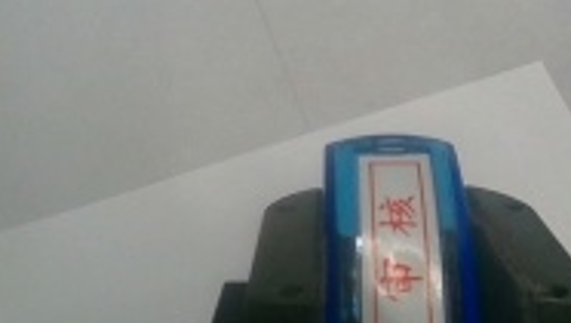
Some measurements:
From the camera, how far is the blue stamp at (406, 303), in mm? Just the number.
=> 84
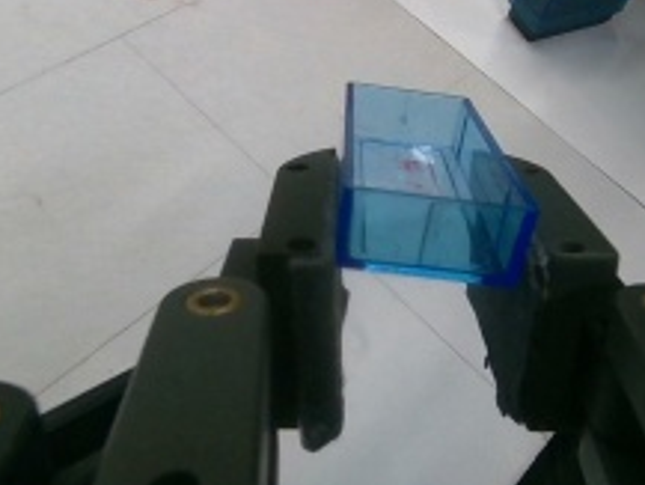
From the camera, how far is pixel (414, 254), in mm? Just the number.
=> 93
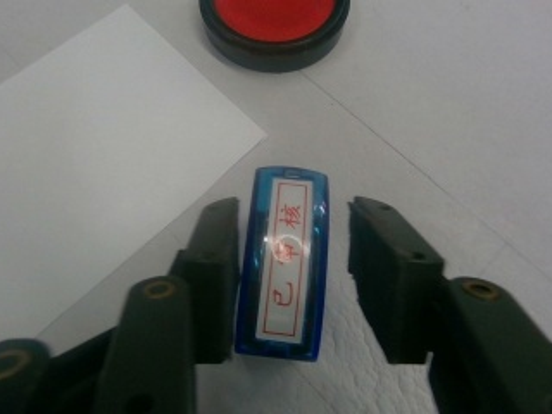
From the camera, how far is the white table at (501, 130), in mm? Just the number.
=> 167
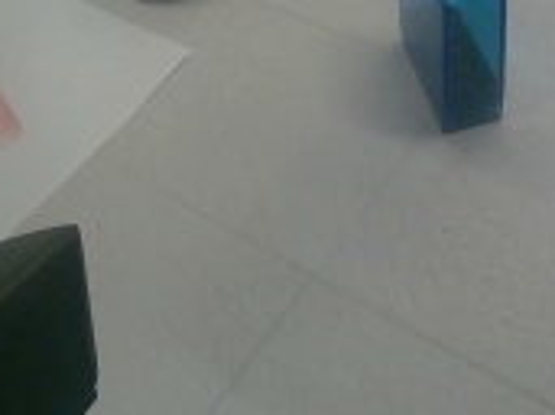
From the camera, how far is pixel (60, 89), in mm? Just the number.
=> 286
